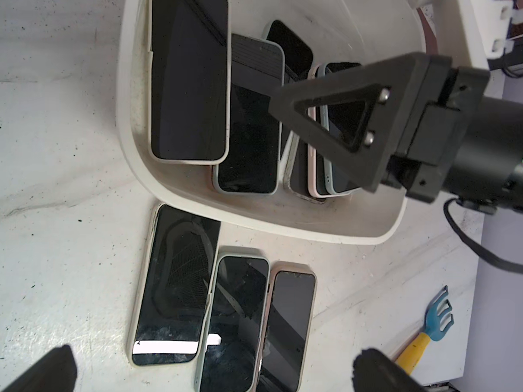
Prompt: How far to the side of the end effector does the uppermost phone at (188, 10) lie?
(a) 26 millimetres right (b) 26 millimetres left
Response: (b) 26 millimetres left

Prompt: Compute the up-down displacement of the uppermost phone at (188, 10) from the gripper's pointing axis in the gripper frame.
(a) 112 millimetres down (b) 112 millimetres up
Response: (b) 112 millimetres up

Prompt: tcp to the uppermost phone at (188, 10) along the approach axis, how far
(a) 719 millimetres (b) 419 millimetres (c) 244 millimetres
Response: (c) 244 millimetres

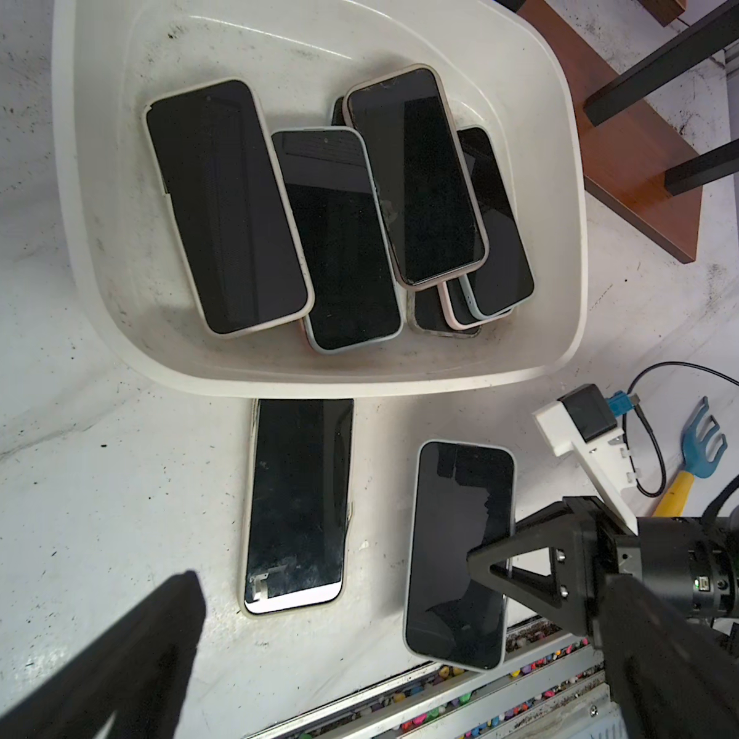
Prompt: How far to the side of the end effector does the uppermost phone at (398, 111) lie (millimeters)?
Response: 7 millimetres left

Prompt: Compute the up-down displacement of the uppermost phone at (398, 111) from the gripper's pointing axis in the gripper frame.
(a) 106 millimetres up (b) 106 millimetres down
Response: (a) 106 millimetres up

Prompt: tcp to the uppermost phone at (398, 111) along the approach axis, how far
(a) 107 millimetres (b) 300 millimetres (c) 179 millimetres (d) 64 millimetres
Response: (b) 300 millimetres

